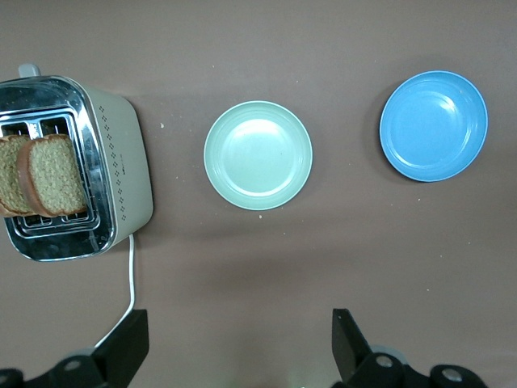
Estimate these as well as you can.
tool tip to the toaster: 40.8 cm
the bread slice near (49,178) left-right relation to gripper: Left
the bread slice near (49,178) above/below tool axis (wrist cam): Up by 6.6 cm
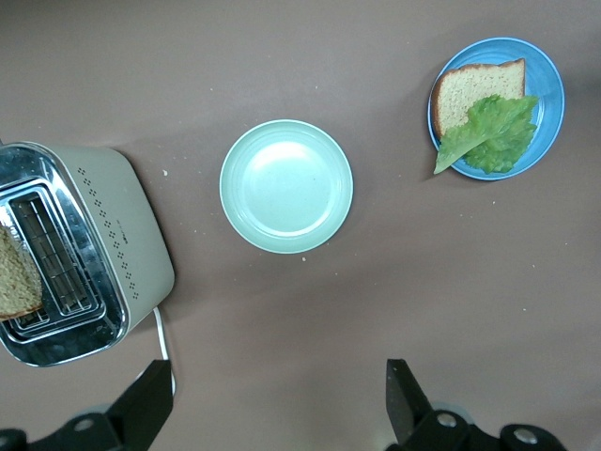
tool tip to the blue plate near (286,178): 41.8 cm
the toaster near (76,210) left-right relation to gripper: Left
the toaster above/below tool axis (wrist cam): Up by 6.2 cm
